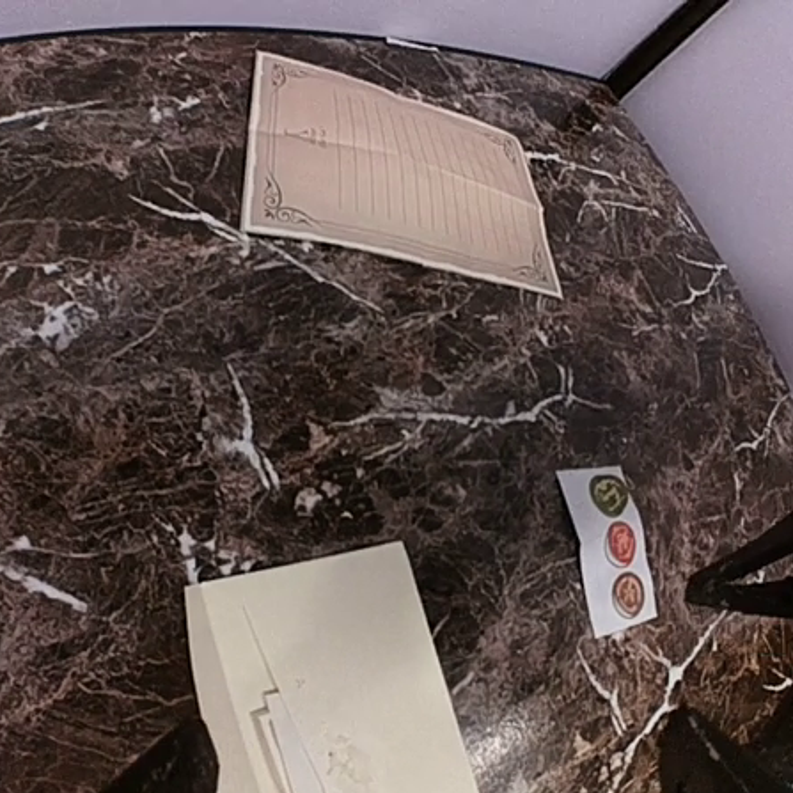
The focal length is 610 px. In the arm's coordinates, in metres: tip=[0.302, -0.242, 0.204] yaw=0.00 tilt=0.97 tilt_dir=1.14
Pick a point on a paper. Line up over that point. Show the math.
Paper: at (357, 167)
Going straight down, the gripper lands at: (216, 705)
Error right in the image ≈ 0.051 m
Error up in the image ≈ 0.343 m
Image right, in the arm's axes = (cos(yaw), sin(yaw)) = (cos(0.00), sin(0.00)) = (1.000, 0.000)
Image up, in the arm's axes = (-sin(yaw), cos(yaw)) = (0.000, 1.000)
Move = error right · image right + error up · image up = 0.051 · (1.000, 0.000) + 0.343 · (0.000, 1.000) = (0.051, 0.343) m
New position = tip + move = (0.302, -0.242) + (0.051, 0.343) = (0.353, 0.101) m
Distance to move = √(0.051² + 0.343²) = 0.347 m
Lined up before moving (within 0.02 m)? 0.347 ≥ 0.02, so no
